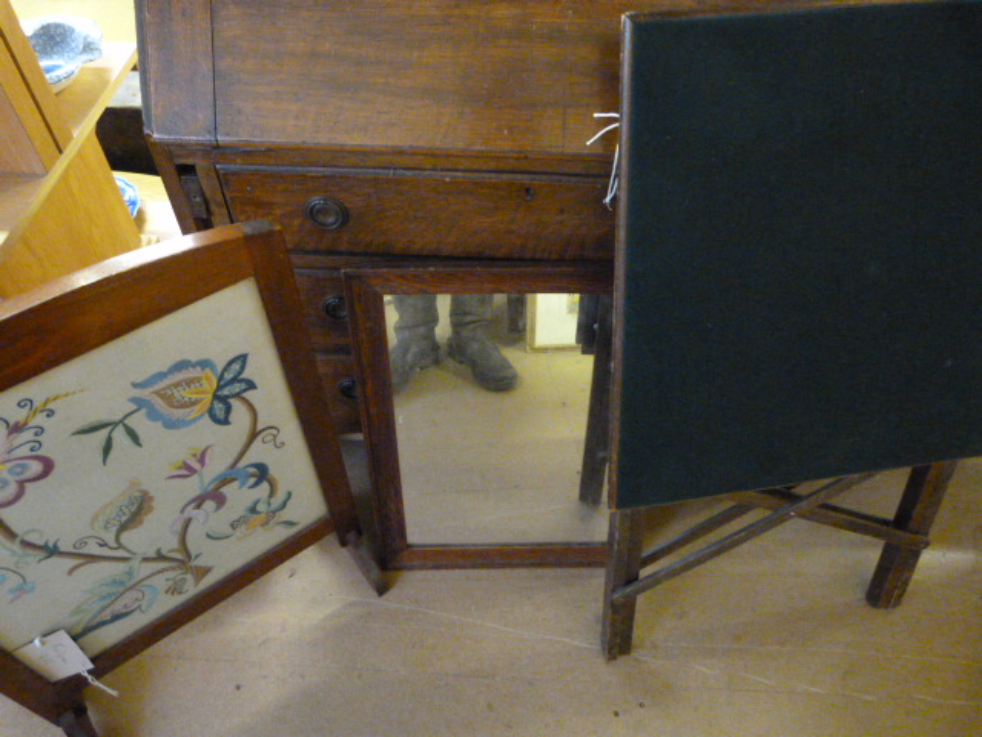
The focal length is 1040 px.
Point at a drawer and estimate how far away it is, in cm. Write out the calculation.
Pixel: (427, 211)
Edge pixels: (227, 198), (611, 223)
Size in pixels = sqrt((611 - 227)^2 + (223 - 198)^2) = 385 px
Physical size: about 51.7 cm
Distance = focal length * physical size / size in pixels = 1040 * 51.7 / 385 = 139.7 cm
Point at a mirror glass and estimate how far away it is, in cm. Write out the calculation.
Pixel: (490, 418)
Edge pixels: (468, 295), (514, 541)
Size in pixels = sqrt((514 - 468)^2 + (541 - 295)^2) = 250 px
Physical size: about 38.4 cm
Distance = focal length * physical size / size in pixels = 1040 * 38.4 / 250 = 159.7 cm
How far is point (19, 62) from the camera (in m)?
1.42
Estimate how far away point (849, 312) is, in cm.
124.4
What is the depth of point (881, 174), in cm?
119.0
